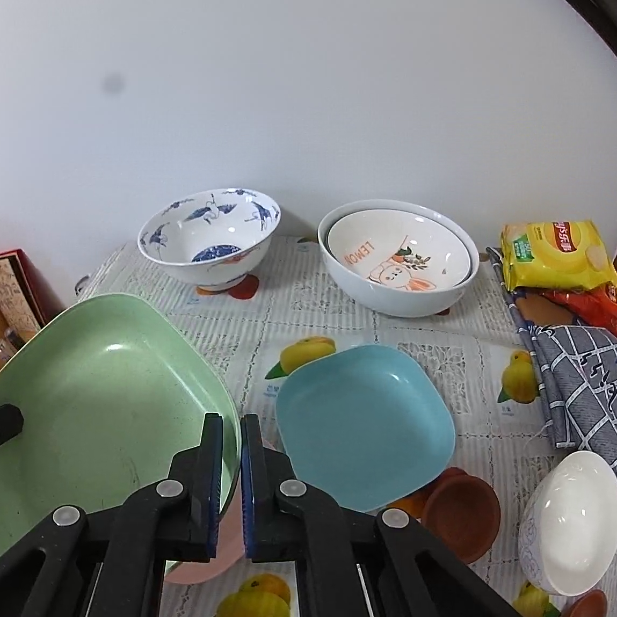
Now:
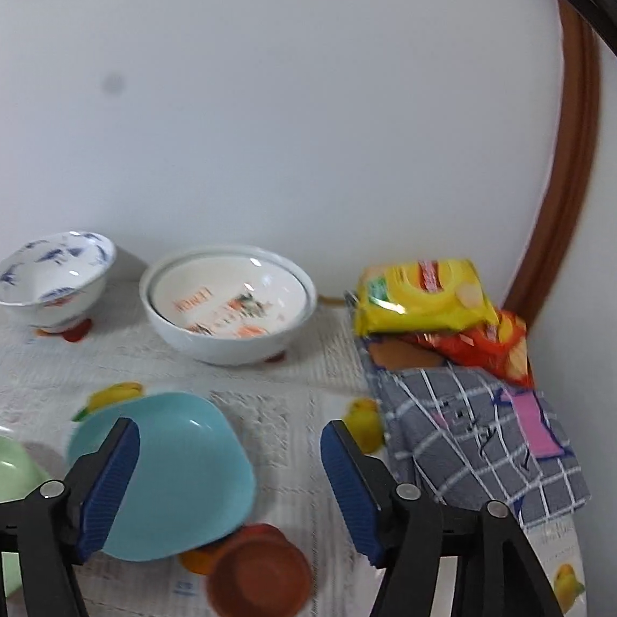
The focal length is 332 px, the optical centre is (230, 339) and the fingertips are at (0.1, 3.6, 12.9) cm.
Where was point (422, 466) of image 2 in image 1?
[573, 414]
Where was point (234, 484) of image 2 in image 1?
[438, 433]
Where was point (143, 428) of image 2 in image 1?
[343, 381]
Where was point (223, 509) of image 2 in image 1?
[430, 456]
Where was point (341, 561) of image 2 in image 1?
[511, 501]
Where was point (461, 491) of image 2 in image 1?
[602, 438]
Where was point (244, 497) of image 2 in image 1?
[448, 444]
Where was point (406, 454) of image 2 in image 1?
[560, 403]
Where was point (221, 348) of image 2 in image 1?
[404, 301]
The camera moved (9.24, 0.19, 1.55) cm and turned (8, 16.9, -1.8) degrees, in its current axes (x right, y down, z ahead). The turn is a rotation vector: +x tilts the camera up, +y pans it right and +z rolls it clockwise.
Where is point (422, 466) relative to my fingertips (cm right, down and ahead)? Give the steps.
In image 1: (573, 414)
Lens distortion: too large to triangulate
Depth ≈ 22.8 cm
Right of the camera ≈ 16.0 cm
Down from the camera ≈ 10.6 cm
From the fingertips = (right, down, depth) - fingertips = (16.0, 10.6, 22.8) - (0.1, 3.6, 12.9) = (15.9, 7.0, 9.9) cm
Is that point where the fingertips would close? no
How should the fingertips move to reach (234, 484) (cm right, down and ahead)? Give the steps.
In image 1: (438, 433)
Lens distortion: too large to triangulate
Depth ≈ 24.6 cm
Right of the camera ≈ 0.3 cm
Down from the camera ≈ 11.5 cm
From the fingertips = (right, down, depth) - fingertips = (0.3, 11.5, 24.6) - (0.1, 3.6, 12.9) = (0.2, 7.9, 11.7) cm
Is that point where the fingertips would close? no
